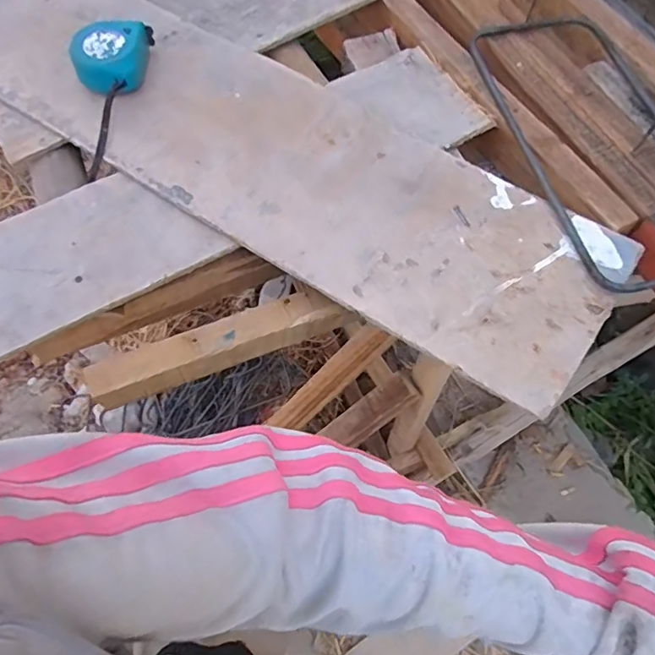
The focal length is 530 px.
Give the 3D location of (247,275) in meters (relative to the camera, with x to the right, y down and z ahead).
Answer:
(-0.090, -0.056, 0.585)

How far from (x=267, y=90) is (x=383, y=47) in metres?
0.167

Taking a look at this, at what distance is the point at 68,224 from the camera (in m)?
0.533

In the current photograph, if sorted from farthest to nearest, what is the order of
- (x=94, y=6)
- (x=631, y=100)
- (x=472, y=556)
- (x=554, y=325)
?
(x=94, y=6) → (x=631, y=100) → (x=554, y=325) → (x=472, y=556)

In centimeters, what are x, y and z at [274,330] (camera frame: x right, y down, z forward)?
(-5.3, 0.5, 51.5)

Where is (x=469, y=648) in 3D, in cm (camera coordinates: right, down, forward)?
(34.1, 78.1, 126.4)

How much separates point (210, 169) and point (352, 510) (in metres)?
0.400

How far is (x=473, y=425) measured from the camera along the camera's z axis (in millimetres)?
1370

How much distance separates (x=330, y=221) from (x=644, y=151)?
0.319 m

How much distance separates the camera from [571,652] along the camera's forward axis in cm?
29.5

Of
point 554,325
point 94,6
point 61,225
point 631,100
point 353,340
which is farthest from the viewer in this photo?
point 353,340

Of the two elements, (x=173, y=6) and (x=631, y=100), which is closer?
(x=631, y=100)

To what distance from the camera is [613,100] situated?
0.610m

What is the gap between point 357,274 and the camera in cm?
49.6

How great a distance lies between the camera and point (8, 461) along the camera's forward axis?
0.761 ft

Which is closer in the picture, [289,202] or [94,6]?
[289,202]

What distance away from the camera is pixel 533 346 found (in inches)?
18.22

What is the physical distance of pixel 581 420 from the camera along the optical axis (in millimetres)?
1922

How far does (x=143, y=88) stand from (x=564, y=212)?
1.549 ft

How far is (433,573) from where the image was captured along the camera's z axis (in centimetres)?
29.3

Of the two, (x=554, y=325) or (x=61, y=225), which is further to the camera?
(x=61, y=225)

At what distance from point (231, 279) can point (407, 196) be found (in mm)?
201

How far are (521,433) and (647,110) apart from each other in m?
1.013
